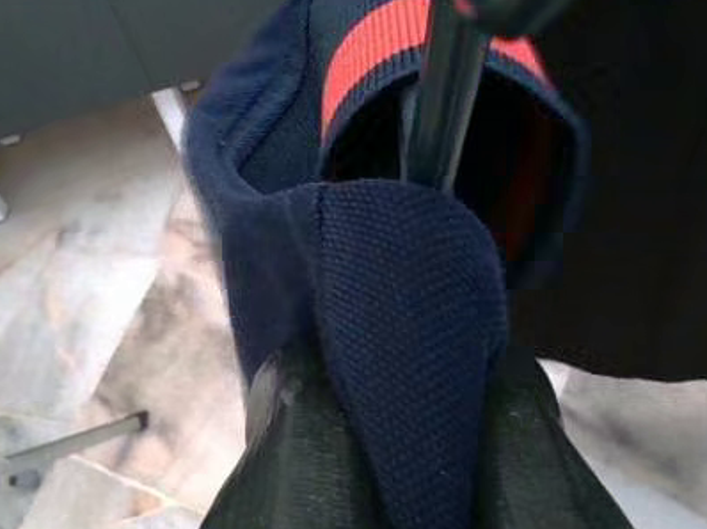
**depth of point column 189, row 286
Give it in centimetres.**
about 105.3 centimetres

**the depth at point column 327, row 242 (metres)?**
about 0.071 metres

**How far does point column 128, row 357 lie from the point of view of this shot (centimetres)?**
about 99.5 centimetres

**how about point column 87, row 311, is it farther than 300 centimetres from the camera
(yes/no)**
no

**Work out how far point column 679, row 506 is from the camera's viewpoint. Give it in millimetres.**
about 726 millimetres

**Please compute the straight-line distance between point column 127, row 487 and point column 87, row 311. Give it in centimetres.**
about 30.3 centimetres

